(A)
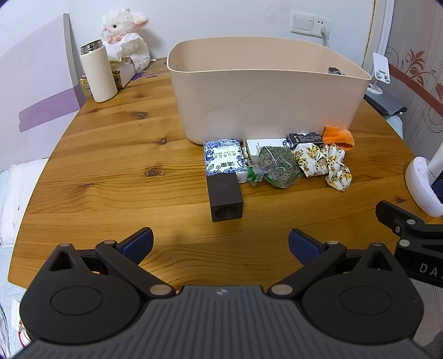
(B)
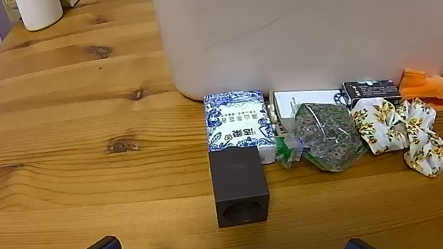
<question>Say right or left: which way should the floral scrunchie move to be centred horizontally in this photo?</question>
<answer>left</answer>
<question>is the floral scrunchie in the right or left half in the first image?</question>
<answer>right</answer>
